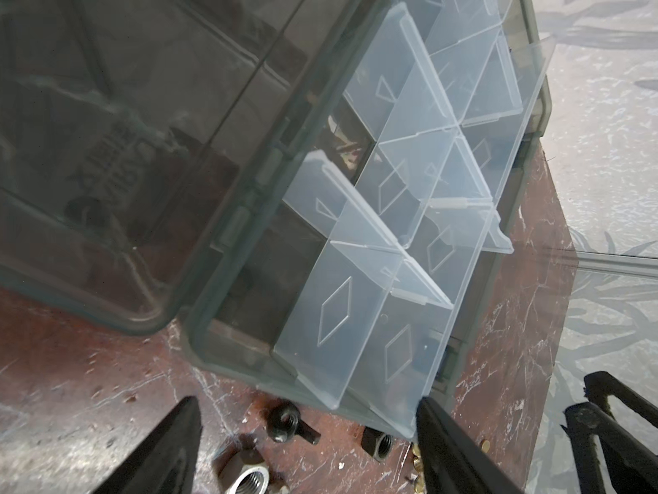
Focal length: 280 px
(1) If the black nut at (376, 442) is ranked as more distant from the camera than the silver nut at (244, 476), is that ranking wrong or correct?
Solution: correct
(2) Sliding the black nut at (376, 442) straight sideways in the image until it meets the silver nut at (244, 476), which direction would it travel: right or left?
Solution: left
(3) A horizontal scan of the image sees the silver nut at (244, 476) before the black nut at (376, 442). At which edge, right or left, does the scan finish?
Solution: right
